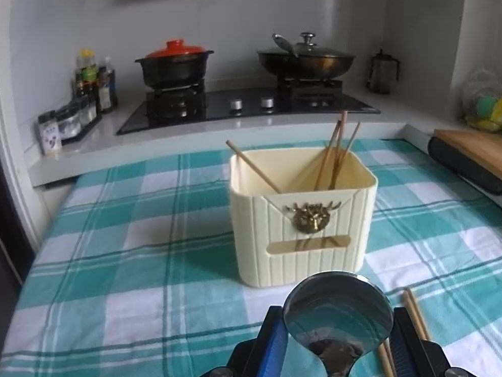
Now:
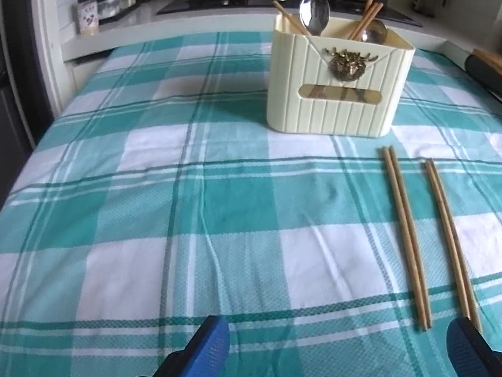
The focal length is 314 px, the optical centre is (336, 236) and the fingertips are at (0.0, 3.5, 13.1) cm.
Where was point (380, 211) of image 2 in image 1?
[365, 365]
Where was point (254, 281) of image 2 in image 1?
out of view
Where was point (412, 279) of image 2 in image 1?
out of view
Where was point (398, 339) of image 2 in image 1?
out of view
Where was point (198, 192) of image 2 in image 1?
[187, 371]
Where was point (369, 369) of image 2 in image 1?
out of view
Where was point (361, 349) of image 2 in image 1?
out of view
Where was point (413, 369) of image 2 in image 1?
out of view
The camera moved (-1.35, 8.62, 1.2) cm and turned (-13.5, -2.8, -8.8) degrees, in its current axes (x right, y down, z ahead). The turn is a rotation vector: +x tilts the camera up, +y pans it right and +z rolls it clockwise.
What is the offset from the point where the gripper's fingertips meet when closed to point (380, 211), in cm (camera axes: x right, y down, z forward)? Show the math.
In image 1: (365, 365)
Lens distortion: too large to triangulate
Estimated depth ~ 30.6 cm
Right of the camera = (x - centre x) * depth / focal length = (380 - 336) * 30.6 / 314 = 4.3 cm
Down from the camera = (y - centre y) * depth / focal length = (211 - 236) * 30.6 / 314 = -2.4 cm
From the fingertips = (right, down, depth) - fingertips = (4.3, -2.4, 30.6) - (0.0, 3.5, 13.1) = (4.3, -5.9, 17.5) cm
Between the fingers? no
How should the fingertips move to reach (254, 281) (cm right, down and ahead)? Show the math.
In image 1: out of view, so can't triangulate
Estimated depth ~ 23.2 cm
Right of the camera ~ -6.3 cm
Down from the camera ~ 3.4 cm
From the fingertips = (right, down, depth) - fingertips = (-6.3, 3.4, 23.2) - (0.0, 3.5, 13.1) = (-6.3, -0.1, 10.1) cm
Between the fingers? no
